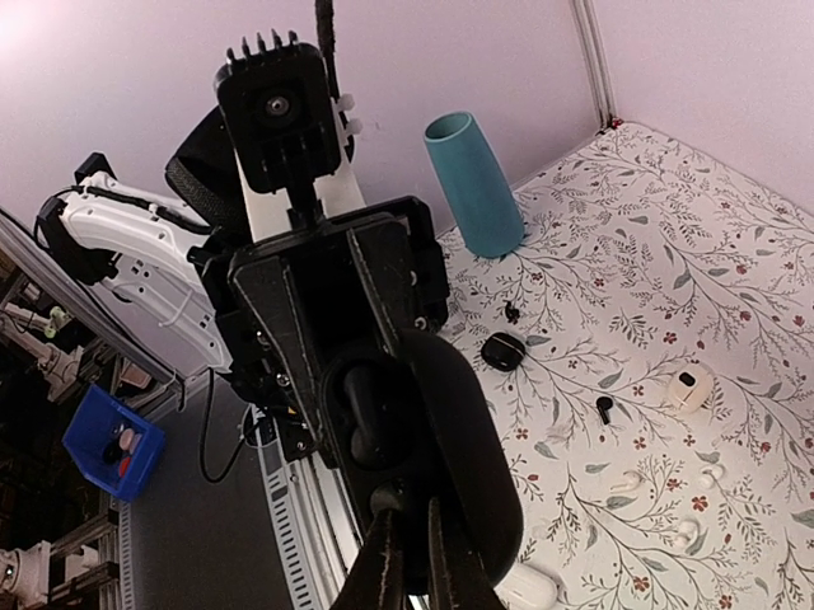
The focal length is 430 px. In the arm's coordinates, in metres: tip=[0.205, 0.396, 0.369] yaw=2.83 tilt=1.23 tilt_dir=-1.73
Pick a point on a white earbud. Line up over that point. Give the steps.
White earbud: pixel (631, 479)
Where the gripper would land: (414, 524)
Gap right in the picture: about 0.084 m
Gap up in the picture: about 0.097 m
Picture right, in the arm's axes = (cos(yaw), sin(yaw)) = (cos(2.83), sin(2.83)) = (-0.952, 0.307)
Picture up, in the arm's axes = (-sin(yaw), cos(yaw)) = (-0.307, -0.952)
Move = gap right * picture right + gap up * picture up = 0.084 * (-0.952, 0.307) + 0.097 * (-0.307, -0.952) = (-0.110, -0.067) m
Target = tip + move = (0.205, 0.396) + (-0.110, -0.067) = (0.095, 0.329) m
Distance to move = sqrt((-0.110)^2 + (-0.067)^2) = 0.129 m
Lined up to begin with (within 0.02 m)? 0.129 >= 0.02, so no
